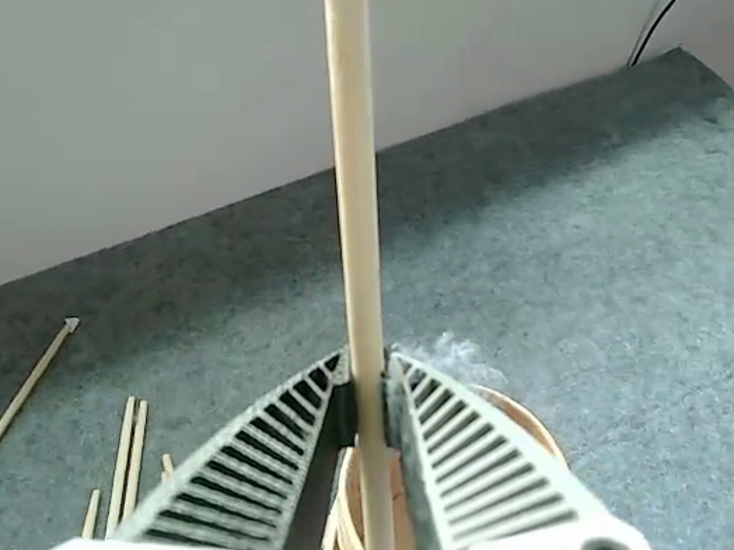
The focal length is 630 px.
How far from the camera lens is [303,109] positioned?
18.85 inches

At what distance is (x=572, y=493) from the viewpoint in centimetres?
8.8

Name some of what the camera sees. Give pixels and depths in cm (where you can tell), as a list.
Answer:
- chopstick (349, 143)
- pale wall (161, 73): 39.9 cm

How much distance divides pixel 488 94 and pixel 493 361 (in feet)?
0.872

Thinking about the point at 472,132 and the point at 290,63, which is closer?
the point at 290,63

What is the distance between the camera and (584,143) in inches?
22.47

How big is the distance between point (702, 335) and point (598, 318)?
7.4 cm

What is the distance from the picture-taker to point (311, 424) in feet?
0.376

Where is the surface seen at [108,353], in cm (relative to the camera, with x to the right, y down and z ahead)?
(-17.1, 5.2, 43.0)

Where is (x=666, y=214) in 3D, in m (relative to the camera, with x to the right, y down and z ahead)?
(0.251, -0.051, 0.520)

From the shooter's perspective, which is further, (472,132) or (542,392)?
(472,132)

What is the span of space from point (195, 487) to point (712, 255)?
502 millimetres

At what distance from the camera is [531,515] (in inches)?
3.38

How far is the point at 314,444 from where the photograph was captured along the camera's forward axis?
10.7cm

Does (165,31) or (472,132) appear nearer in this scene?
(165,31)

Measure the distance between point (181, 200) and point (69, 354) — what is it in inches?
5.33

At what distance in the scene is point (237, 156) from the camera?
0.481m

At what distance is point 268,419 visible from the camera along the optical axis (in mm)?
112
